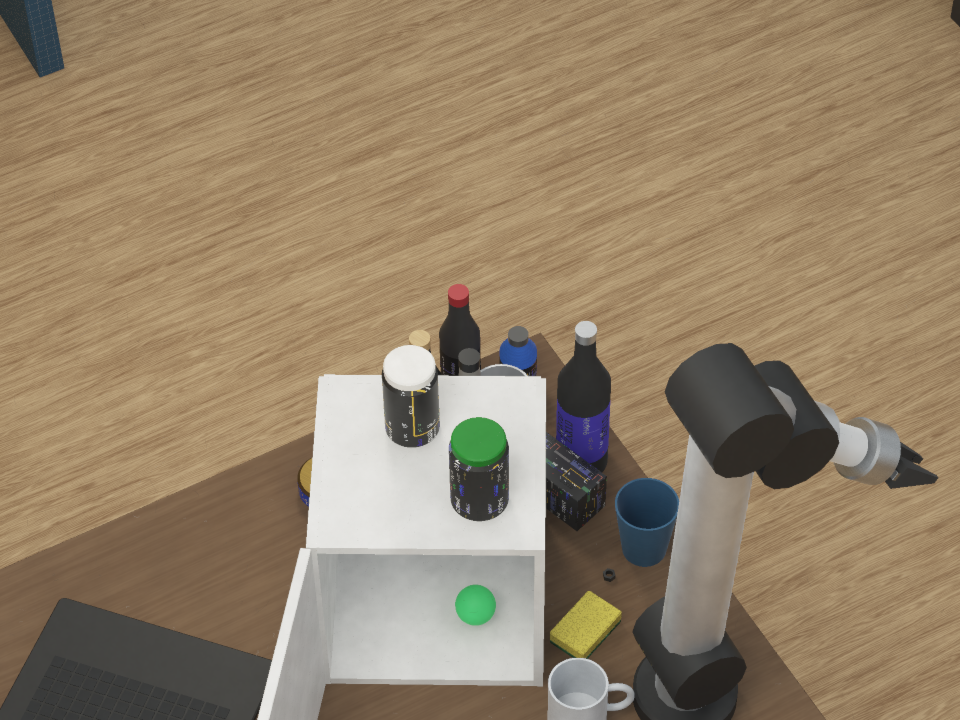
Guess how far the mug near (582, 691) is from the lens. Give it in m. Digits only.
3.53
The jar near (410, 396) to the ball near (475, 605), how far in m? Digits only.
0.39
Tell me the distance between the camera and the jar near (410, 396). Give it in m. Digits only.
3.30
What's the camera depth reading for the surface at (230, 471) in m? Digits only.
3.78
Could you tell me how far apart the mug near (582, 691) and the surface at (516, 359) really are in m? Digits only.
0.53
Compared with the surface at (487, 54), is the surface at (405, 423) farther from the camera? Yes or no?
No
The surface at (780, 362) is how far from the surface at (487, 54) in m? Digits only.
2.24
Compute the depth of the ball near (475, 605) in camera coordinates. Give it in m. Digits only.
3.55
